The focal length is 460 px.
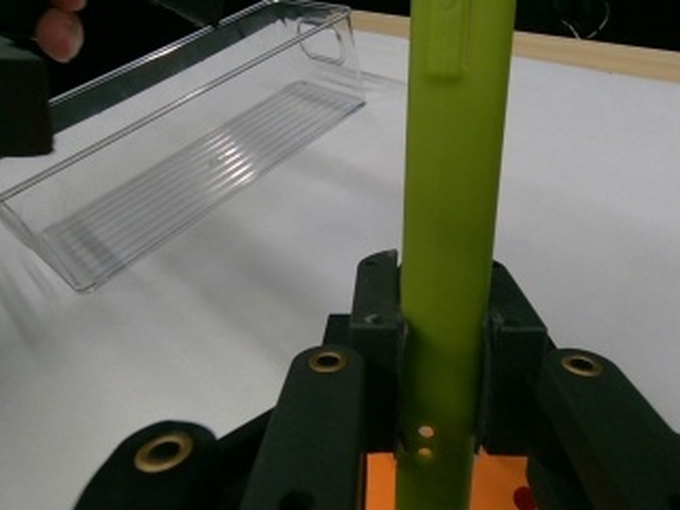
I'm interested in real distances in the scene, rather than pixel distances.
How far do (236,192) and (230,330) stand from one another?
0.397ft

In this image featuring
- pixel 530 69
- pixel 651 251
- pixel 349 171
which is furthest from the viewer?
pixel 530 69

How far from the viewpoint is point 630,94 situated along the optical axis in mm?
305

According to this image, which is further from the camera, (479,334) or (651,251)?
(651,251)

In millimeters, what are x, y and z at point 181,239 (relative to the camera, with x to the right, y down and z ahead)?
(-100, -10, 306)

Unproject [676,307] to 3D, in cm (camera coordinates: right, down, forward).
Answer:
(14.7, 2.3, 18.7)

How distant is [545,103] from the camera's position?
0.323 meters

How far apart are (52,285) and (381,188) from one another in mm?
215

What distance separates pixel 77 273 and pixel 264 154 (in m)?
0.148

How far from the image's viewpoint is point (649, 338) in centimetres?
18.1

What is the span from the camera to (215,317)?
25.1 cm

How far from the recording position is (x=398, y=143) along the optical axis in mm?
328

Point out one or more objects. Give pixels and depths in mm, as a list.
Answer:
- tray (177, 137): 383 mm
- green case (457, 160): 69 mm

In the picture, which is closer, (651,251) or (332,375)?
(332,375)

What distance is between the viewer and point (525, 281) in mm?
217

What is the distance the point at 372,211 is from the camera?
11.06 inches

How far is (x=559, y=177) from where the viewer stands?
263mm

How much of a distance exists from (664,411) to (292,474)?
0.171 metres
